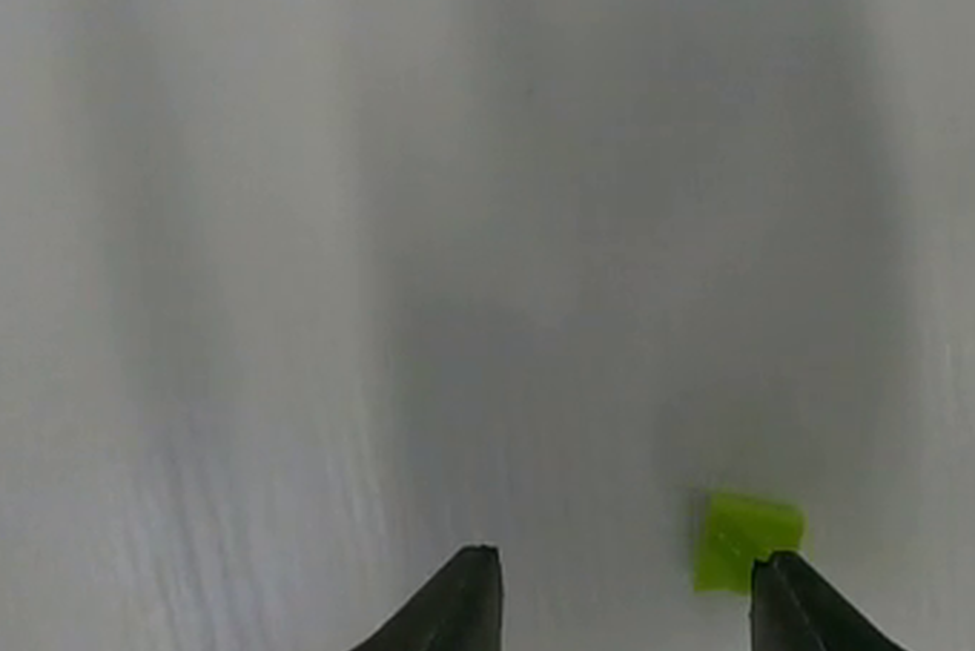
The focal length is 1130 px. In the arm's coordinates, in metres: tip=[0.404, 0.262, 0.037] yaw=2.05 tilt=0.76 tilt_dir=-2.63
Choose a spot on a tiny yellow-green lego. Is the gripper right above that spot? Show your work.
Tiny yellow-green lego: pixel (744, 529)
Where the gripper would land: (638, 512)
Offset right in the picture ≈ 0.018 m
Offset up in the picture ≈ -0.003 m
Picture right, in the arm's axes = (cos(yaw), sin(yaw)) = (cos(2.05), sin(2.05)) = (-0.461, 0.887)
Picture up, in the arm's axes = (-sin(yaw), cos(yaw)) = (-0.887, -0.461)
Move = offset right · picture right + offset up · picture up = 0.018 · (-0.461, 0.887) + (-0.003) · (-0.887, -0.461) = (-0.006, 0.017) m
Target = tip + move = (0.404, 0.262) + (-0.006, 0.017) = (0.398, 0.279) m
Length of the move = √((-0.006)² + 0.017²) = 0.018 m
Lined up (within 0.02 m)? 0.018 < 0.02, so yes
